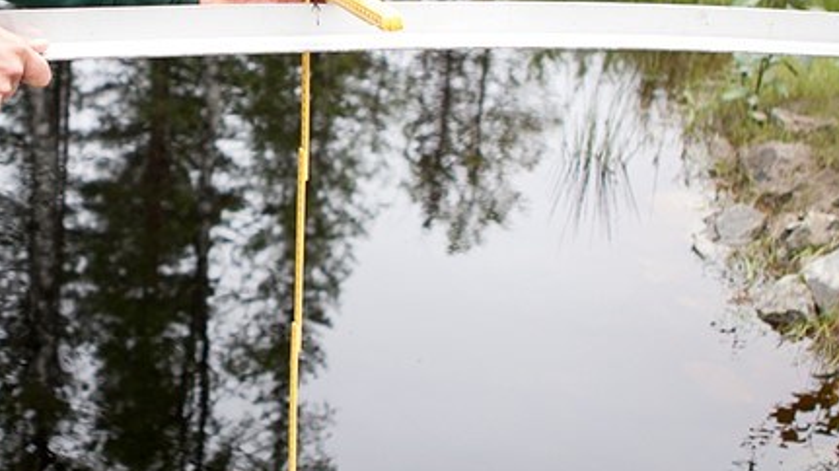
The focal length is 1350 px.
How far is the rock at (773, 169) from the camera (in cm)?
425.0
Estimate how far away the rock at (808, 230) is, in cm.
381.1
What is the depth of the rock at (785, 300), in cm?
355.9
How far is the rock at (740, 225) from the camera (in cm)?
402.3
